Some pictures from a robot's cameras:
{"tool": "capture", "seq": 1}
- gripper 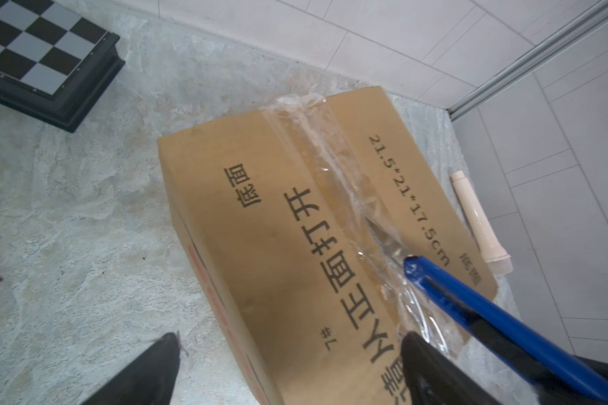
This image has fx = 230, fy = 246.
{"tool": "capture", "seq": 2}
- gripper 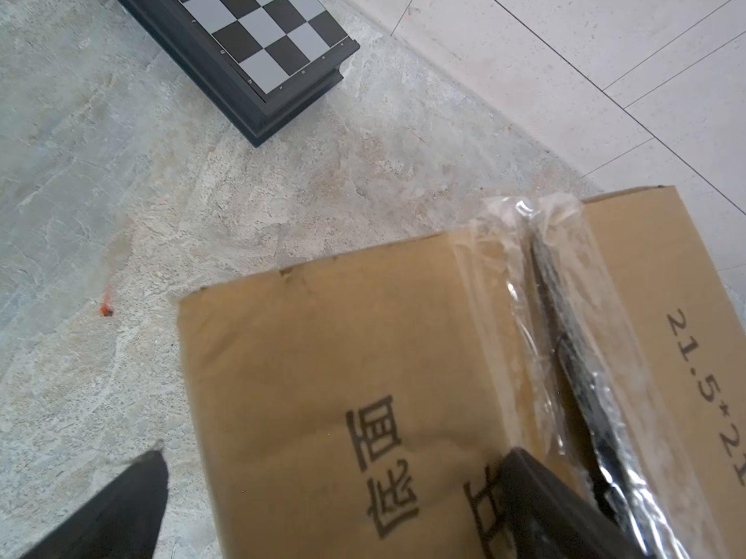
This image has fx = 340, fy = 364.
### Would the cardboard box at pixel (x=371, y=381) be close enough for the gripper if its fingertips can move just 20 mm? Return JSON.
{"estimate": false}

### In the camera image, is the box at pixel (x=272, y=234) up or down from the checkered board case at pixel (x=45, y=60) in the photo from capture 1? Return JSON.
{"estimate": "down"}

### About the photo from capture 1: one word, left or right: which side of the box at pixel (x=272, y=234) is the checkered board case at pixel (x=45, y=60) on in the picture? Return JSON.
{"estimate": "left"}

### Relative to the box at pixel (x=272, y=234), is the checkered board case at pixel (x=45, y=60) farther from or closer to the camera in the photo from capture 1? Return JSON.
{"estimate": "farther"}

